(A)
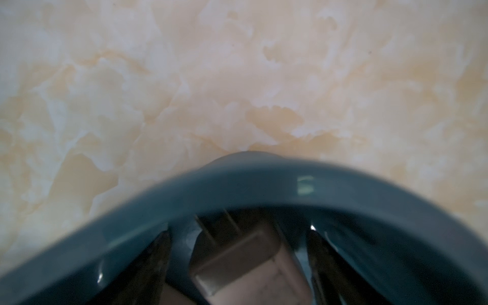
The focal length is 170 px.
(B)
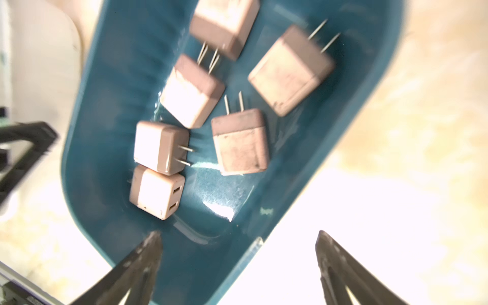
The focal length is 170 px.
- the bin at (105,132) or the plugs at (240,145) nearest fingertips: plugs
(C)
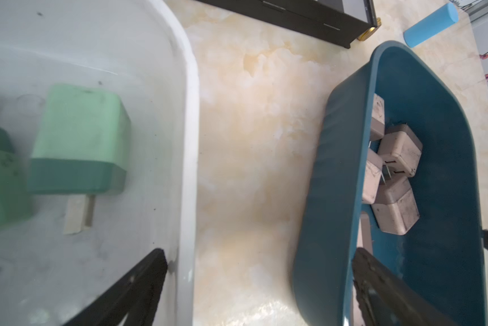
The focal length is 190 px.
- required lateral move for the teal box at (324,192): right
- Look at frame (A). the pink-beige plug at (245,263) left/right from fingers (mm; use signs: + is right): 2
